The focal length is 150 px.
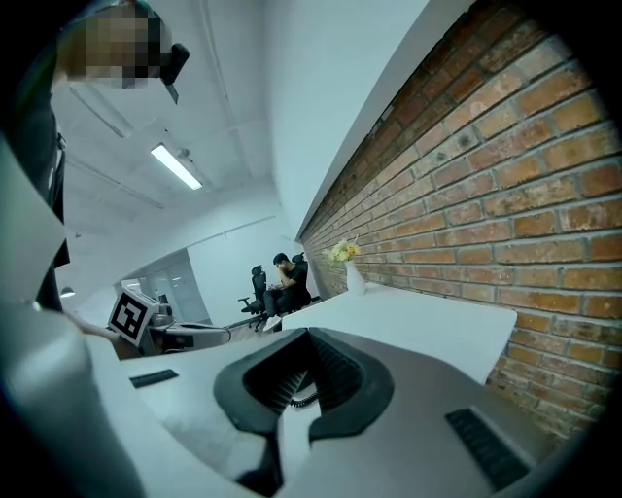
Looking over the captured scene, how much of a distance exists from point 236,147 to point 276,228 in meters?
1.655

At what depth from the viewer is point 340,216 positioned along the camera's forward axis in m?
0.822

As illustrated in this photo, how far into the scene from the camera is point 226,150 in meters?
1.950

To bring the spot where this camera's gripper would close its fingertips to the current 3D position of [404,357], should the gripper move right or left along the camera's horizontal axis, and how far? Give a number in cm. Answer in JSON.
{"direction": "right", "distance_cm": 5.5}

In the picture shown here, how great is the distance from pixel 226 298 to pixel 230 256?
35.25 inches

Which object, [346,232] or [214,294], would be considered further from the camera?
[214,294]

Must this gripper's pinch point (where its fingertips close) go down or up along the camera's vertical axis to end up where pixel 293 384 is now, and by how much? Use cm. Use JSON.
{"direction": "down", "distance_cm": 4.2}

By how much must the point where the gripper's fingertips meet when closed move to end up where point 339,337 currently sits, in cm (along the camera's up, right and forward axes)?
(-0.7, 2.6, -1.4)

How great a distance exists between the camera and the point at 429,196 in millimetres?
294

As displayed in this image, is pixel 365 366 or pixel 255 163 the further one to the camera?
pixel 255 163

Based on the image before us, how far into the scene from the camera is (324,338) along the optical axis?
0.295 feet

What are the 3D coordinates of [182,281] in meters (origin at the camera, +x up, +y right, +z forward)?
(-0.770, -3.161, 2.864)

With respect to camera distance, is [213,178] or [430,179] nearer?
[430,179]

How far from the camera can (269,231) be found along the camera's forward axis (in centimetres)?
293.2

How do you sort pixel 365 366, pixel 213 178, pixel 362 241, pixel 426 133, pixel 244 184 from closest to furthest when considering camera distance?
pixel 365 366, pixel 426 133, pixel 362 241, pixel 213 178, pixel 244 184

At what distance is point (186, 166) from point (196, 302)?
2.933m

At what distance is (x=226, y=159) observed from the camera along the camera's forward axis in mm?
2147

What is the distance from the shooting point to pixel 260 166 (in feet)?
8.775

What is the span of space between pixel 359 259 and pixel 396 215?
385 mm

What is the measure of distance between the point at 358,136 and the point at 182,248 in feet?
12.488

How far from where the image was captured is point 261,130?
1794 mm

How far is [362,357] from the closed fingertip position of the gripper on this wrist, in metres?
0.054

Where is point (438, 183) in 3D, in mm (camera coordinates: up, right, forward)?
(152, 289, 256)

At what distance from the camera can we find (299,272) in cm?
204.4

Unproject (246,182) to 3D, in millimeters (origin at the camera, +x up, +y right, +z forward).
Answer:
(1485, -1434, 2904)

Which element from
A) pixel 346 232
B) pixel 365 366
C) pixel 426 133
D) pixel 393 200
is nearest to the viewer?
pixel 365 366

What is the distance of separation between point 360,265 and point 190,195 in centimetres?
387.3
